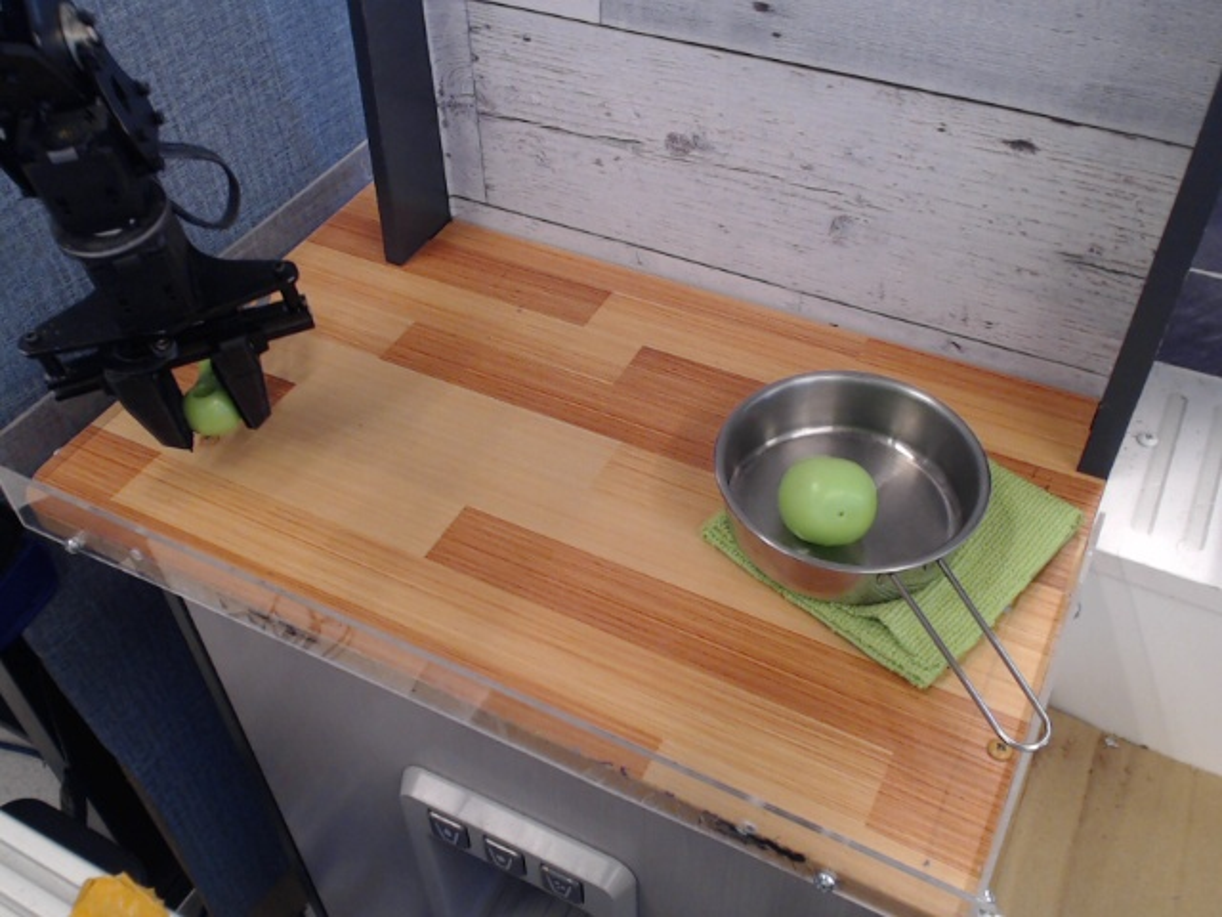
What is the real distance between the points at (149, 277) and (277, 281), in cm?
4.6
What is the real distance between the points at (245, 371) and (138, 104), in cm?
10.8
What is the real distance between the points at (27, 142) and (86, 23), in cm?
4.4
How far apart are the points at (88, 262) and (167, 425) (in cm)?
8.9
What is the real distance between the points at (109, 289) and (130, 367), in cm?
3.9
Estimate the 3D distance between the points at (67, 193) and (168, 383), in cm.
11.2
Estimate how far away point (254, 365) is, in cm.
45.1
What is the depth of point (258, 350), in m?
0.452
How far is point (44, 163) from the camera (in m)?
0.365
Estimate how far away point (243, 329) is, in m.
0.441
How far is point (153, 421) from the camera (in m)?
0.456
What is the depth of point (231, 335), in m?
0.440
